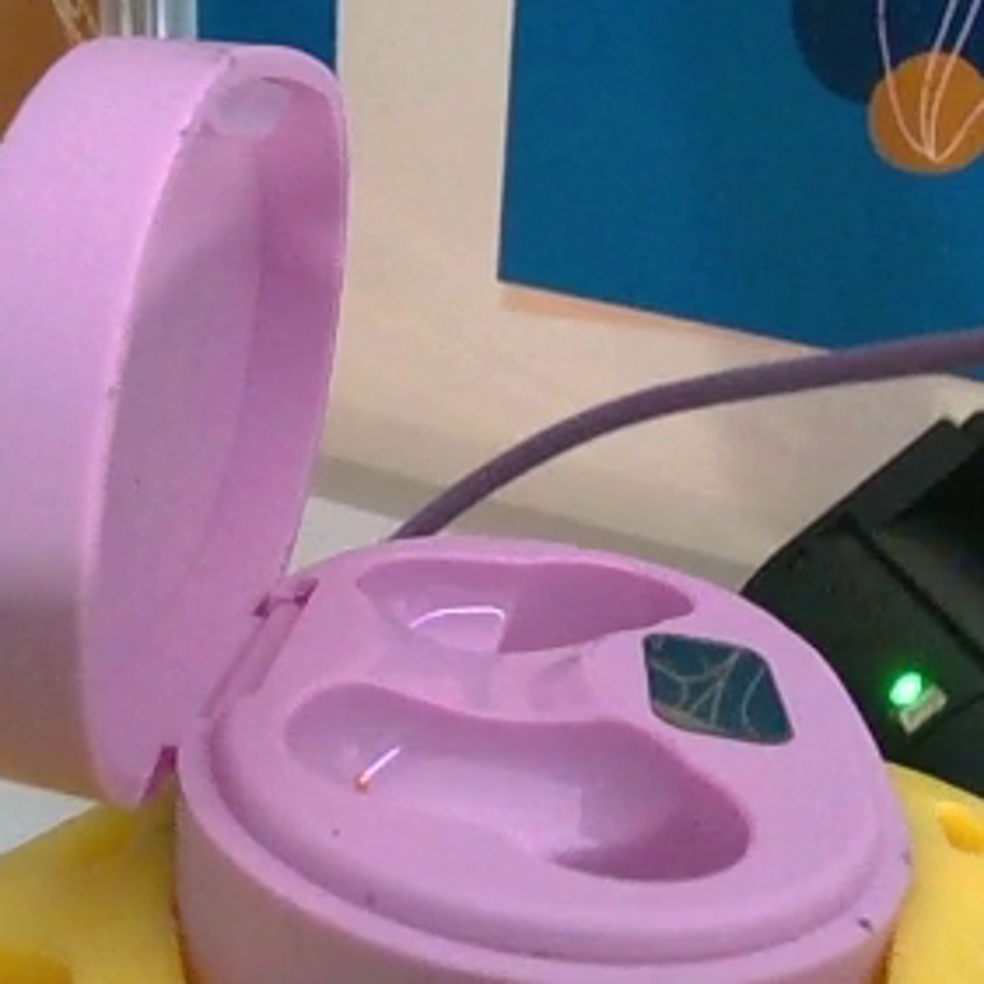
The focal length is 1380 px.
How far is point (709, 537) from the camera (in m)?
0.811
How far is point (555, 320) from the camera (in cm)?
80.5
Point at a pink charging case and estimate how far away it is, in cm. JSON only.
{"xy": [548, 845], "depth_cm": 7.4}
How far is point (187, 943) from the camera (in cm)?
7.2
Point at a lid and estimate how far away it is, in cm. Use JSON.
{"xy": [82, 474], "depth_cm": 6.6}
